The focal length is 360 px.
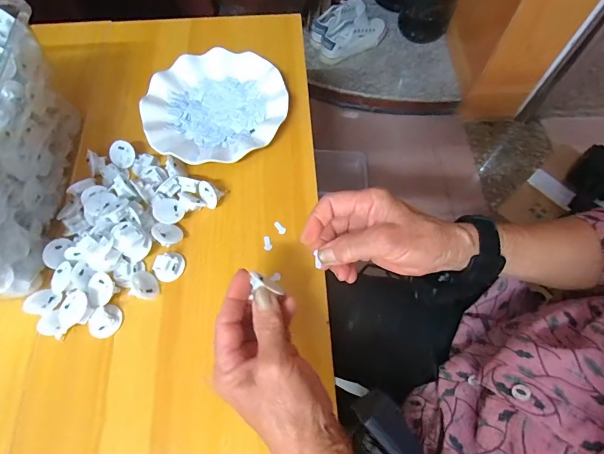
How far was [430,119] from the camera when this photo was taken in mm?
1131

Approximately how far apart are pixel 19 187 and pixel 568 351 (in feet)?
1.677

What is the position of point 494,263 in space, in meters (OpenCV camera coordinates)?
(0.177, 0.033, 0.331)

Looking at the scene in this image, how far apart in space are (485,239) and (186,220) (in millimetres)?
315

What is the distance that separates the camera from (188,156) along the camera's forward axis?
0.437 meters

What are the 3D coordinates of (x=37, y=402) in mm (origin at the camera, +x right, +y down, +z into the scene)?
(-248, 164, 338)

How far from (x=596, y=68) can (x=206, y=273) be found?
134.1 centimetres

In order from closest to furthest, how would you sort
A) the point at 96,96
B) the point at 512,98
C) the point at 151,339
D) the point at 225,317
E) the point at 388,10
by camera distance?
the point at 225,317, the point at 151,339, the point at 96,96, the point at 512,98, the point at 388,10

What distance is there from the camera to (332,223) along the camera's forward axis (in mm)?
339

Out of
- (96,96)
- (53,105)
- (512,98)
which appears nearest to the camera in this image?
(53,105)

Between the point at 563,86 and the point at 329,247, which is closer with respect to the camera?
the point at 329,247

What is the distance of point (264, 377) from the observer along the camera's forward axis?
9.97 inches

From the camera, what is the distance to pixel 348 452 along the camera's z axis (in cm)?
26.1

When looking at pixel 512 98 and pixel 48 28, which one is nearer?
pixel 48 28

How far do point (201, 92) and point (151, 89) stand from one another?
65mm

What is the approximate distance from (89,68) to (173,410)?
0.476m

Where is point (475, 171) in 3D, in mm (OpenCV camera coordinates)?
(508, -161, 1054)

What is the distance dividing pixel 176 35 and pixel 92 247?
384 mm

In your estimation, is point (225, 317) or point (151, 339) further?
point (151, 339)

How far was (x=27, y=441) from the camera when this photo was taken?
1.059ft

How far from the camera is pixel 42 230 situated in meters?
0.398

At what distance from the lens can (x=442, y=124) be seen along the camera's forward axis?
112.5 cm

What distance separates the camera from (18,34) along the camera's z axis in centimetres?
35.8
